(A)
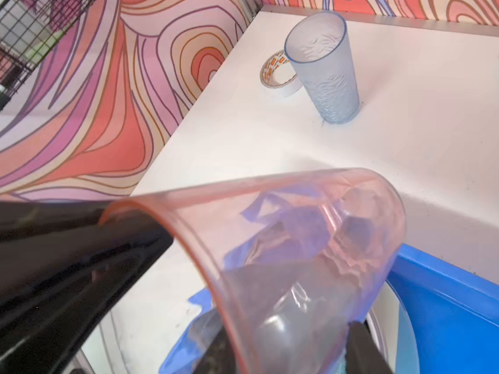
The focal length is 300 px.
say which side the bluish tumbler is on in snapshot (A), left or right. right
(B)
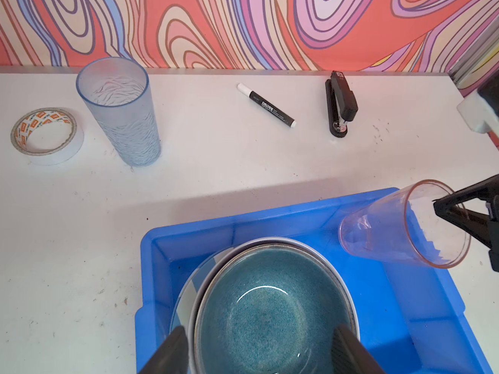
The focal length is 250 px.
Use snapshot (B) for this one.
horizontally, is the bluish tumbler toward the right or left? left
